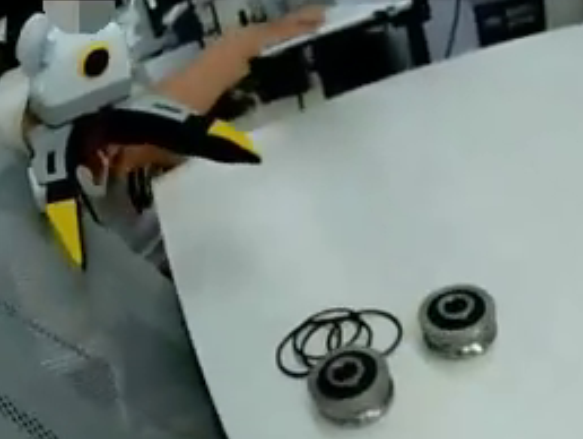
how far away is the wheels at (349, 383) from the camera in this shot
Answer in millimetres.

220 millimetres.

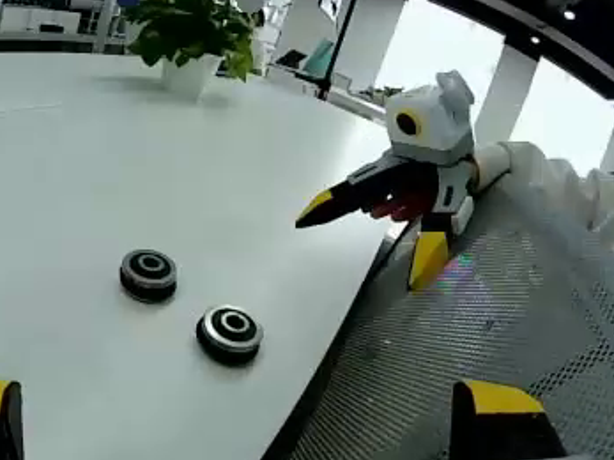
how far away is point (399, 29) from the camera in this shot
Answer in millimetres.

4979 millimetres.

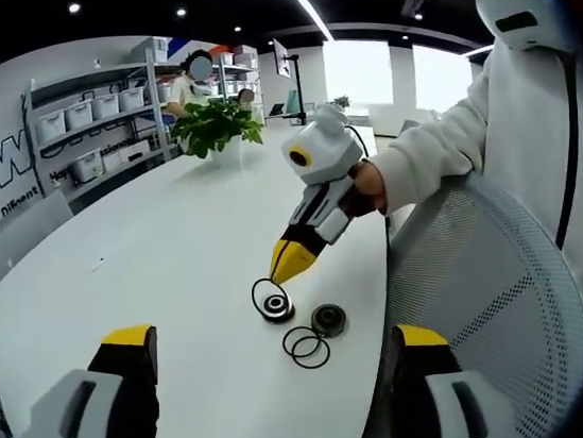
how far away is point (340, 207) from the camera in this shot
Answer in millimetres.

225 millimetres.

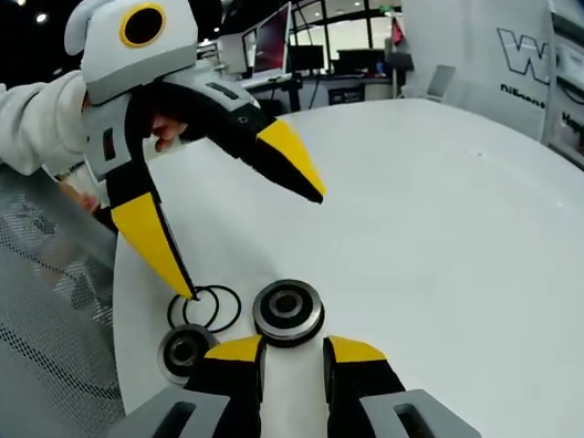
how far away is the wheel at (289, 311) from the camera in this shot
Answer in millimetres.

130 millimetres.

